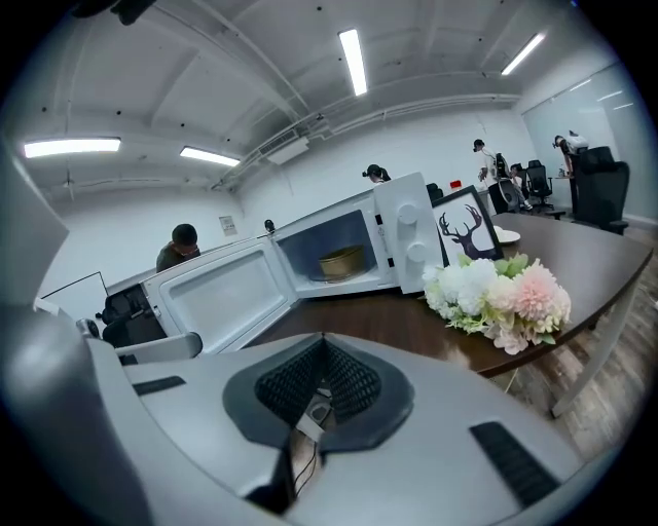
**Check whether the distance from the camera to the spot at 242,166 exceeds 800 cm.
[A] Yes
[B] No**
[B] No

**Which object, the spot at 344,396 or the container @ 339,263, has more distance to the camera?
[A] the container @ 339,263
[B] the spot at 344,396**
[A] the container @ 339,263

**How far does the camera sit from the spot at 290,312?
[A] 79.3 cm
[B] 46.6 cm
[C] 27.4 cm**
[B] 46.6 cm

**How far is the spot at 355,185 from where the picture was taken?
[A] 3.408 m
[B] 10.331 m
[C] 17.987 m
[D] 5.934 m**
[A] 3.408 m

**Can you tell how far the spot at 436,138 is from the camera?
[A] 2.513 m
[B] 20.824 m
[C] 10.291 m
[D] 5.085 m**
[A] 2.513 m

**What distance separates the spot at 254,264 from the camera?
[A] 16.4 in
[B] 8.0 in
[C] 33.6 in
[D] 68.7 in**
[A] 16.4 in

